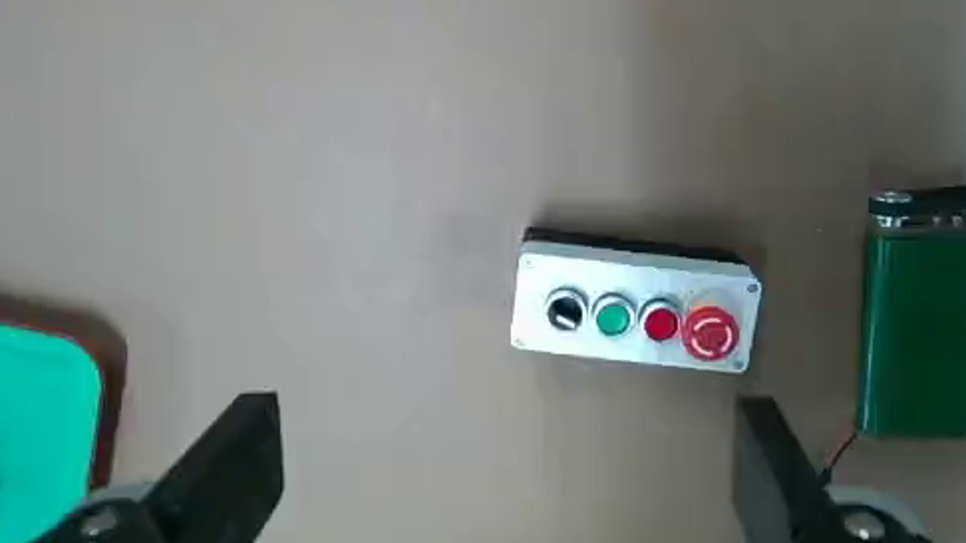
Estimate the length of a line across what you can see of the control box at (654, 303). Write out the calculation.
True size ≈ 16.9 cm
Edges: (517, 288), (758, 315)
Size in pixels = √((758 - 517)² + (315 - 288)²) = 243 px
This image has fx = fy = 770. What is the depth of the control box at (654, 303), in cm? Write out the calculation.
Depth = focal length × true size / size in pixels = 770 × 16.9 / 243 = 53.6 cm
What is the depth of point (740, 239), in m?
0.600
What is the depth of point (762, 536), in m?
0.126
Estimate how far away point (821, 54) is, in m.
0.574
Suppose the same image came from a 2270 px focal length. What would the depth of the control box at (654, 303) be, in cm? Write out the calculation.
Depth = focal length × true size / size in pixels = 2270 × 16.9 / 243 = 157.9 cm
